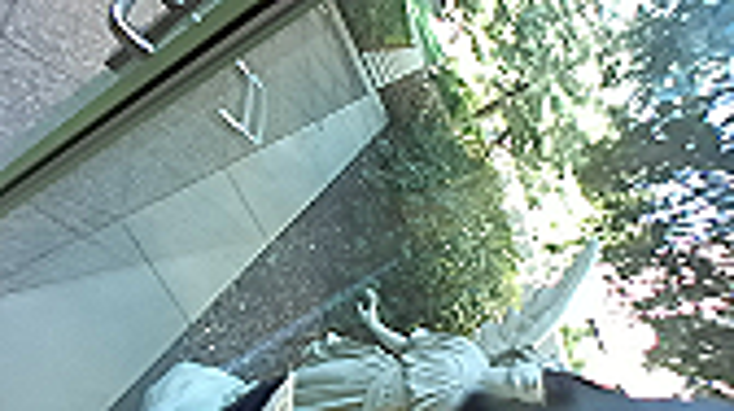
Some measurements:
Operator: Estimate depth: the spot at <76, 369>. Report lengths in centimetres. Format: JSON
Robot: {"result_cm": 101.6}
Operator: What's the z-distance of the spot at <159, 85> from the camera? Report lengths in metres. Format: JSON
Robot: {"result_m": 0.612}
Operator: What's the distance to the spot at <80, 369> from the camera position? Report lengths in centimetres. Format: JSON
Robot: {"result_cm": 101.7}
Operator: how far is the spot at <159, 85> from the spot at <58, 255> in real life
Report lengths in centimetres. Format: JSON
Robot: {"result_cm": 63.7}
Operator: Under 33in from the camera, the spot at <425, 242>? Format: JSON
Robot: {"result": true}
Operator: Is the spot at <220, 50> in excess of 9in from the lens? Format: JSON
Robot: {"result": true}
